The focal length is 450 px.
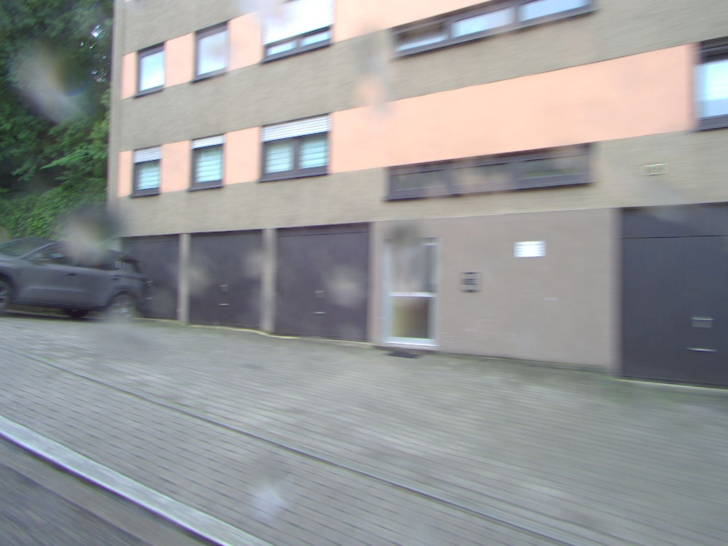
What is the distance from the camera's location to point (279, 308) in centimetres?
998

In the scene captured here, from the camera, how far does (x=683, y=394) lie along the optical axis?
20.6ft

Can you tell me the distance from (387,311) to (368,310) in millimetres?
421

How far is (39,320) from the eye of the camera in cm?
932

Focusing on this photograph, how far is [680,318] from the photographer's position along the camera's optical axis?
665 cm

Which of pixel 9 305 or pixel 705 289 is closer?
pixel 705 289

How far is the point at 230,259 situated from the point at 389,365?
210 inches

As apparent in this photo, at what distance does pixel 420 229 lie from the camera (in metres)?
8.54

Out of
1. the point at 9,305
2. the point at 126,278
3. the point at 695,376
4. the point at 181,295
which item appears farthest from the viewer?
the point at 181,295

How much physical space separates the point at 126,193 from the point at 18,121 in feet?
27.4

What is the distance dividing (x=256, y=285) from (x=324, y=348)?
2672 millimetres

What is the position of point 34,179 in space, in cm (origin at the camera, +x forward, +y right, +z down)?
(2088, -1519, -413)

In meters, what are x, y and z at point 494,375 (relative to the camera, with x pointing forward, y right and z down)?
(6.86, 2.00, 1.52)

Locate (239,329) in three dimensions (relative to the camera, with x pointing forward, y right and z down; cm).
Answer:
(1052, -294, 128)

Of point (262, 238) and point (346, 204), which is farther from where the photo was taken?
point (262, 238)

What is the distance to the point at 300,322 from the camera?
384 inches

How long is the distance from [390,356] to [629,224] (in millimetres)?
4416

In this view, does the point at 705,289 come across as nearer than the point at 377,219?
Yes

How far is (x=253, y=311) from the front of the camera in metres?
10.3

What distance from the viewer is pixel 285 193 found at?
33.0 feet

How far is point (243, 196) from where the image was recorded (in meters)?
10.6

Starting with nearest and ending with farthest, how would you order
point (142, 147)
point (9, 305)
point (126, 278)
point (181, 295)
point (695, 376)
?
1. point (695, 376)
2. point (9, 305)
3. point (126, 278)
4. point (181, 295)
5. point (142, 147)

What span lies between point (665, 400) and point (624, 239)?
2.41 meters
